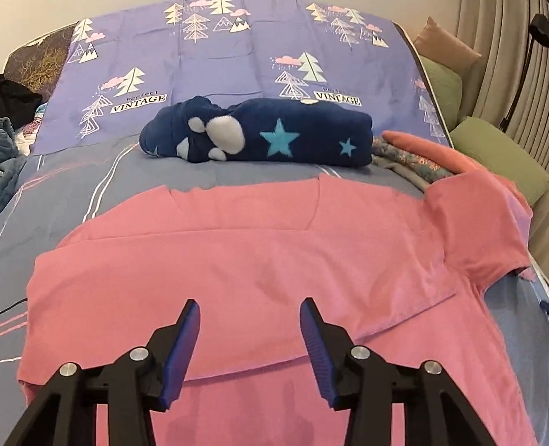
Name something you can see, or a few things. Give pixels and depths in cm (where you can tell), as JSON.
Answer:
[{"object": "floral garment", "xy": [408, 158], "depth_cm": 36.6}, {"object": "folded navy star-patterned fleece", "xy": [263, 133], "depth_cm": 33.8}, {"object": "pink shirt", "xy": [238, 261], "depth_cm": 19.4}, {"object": "sleeve", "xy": [478, 216]}, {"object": "purple sheet", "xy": [213, 58], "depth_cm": 66.7}]

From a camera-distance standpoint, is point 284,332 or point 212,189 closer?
point 284,332

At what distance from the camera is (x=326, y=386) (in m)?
0.070

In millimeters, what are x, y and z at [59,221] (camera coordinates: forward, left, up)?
(234, 266, 8)

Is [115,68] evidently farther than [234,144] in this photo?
Yes

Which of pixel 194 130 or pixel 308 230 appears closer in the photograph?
pixel 308 230

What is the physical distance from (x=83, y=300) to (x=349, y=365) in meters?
0.185

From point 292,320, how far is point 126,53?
3.243 feet

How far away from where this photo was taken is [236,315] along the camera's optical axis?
0.525 feet

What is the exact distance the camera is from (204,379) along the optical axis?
4.90 inches

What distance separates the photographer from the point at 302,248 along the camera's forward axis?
214 mm

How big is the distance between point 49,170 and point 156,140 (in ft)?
0.968

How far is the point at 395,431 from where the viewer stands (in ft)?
0.344

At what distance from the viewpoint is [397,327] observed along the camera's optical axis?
6.45 inches

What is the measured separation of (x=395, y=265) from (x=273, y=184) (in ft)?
0.511

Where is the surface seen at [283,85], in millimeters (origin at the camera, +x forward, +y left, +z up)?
(662, -33, 398)

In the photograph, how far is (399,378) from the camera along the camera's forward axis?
65 mm

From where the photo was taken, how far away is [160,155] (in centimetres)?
36.6
